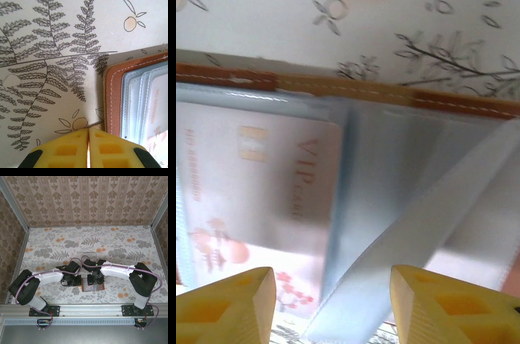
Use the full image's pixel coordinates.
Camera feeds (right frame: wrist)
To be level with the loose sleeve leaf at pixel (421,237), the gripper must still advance 12mm.
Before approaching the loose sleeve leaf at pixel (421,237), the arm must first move 32mm to the right and 7mm up.
